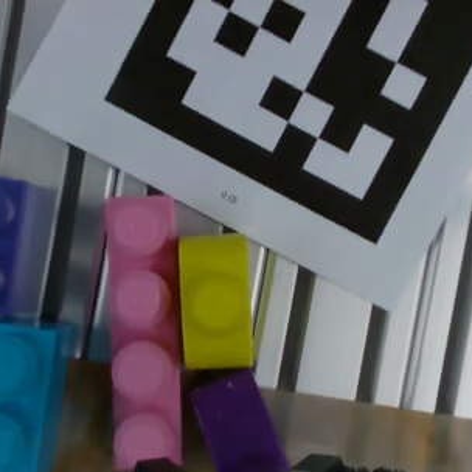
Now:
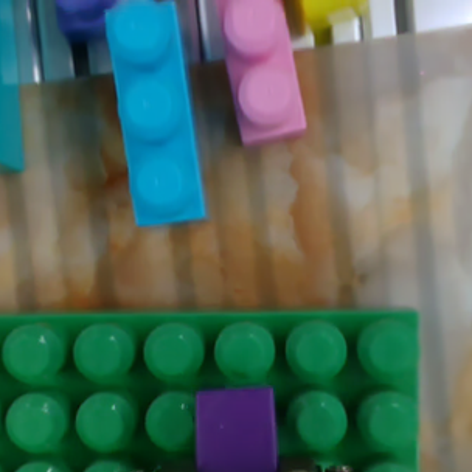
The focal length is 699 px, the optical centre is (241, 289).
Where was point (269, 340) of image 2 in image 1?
out of view
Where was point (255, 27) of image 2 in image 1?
[128, 379]
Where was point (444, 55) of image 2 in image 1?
[316, 420]
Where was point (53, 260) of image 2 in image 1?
out of view
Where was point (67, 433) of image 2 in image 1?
out of view
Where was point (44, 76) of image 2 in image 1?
out of view
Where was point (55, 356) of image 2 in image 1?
out of view
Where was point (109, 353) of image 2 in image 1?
out of view
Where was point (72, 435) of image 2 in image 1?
out of view
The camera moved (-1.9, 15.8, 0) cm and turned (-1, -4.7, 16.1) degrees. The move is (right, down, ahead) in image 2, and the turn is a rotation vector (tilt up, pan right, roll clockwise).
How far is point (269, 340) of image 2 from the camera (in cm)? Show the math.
Match in image 1: out of view, so can't triangulate
Depth ≈ 31.1 cm
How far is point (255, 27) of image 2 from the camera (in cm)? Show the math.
Match in image 1: (128, 379)
Lens distortion: small
Without the rotation = (128, 379) rotated by (1, 4.7, -16.1) degrees = (213, 386)
Disparity in y = 386 - 27 = 359 px
Pixels from centre = 386 - 289 = 97 px
Depth = (focal length × move down - pixels from centre × move ahead) / disparity = (699 × 15.8 - 97 × 0) / 359 = (11044.2 - 0) / 359 = 11044.2 / 359 = 30.8 cm
